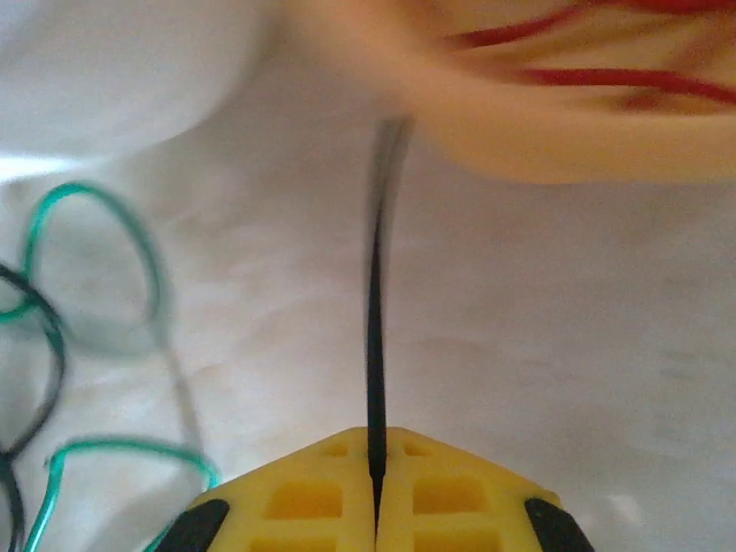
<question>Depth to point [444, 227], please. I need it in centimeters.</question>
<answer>Its depth is about 11.1 centimeters.</answer>
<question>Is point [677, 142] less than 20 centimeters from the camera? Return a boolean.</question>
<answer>true</answer>
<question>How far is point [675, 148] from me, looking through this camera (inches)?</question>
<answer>That's 3.9 inches.</answer>
